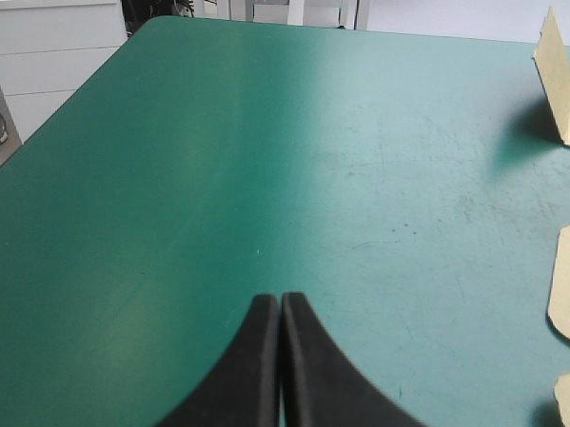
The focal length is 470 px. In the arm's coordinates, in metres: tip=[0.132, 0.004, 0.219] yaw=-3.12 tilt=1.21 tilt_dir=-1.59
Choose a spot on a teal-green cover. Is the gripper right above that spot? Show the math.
Teal-green cover: at (212, 172)
Spot straight below the gripper: below the image
Gap right in the image ≈ -0.040 m
Gap up in the image ≈ 0.263 m
Image right, in the arm's axes = (cos(yaw), sin(yaw)) = (cos(-3.12), sin(-3.12)) = (-1.000, -0.022)
Image up, in the arm's axes = (-sin(yaw), cos(yaw)) = (0.022, -1.000)
Move = gap right × image right + gap up × image up = -0.040 × (-1.000, -0.022) + 0.263 × (0.022, -1.000) = (0.046, -0.262) m
Goal = tip + move = (0.132, 0.004) + (0.046, -0.262) = (0.178, -0.258) m
Length of the move = √(0.046² + (-0.262)²) = 0.266 m
Lined up (within 0.02 m)? 0.266 ≥ 0.02, so no
